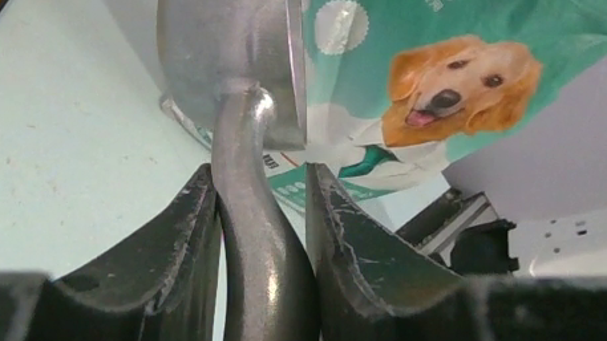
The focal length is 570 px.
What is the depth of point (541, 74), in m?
0.387
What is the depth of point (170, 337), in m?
0.067
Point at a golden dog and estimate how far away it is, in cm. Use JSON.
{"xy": [462, 80], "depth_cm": 40.6}
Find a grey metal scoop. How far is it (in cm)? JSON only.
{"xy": [229, 16], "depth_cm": 14.8}
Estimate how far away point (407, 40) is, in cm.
39.9
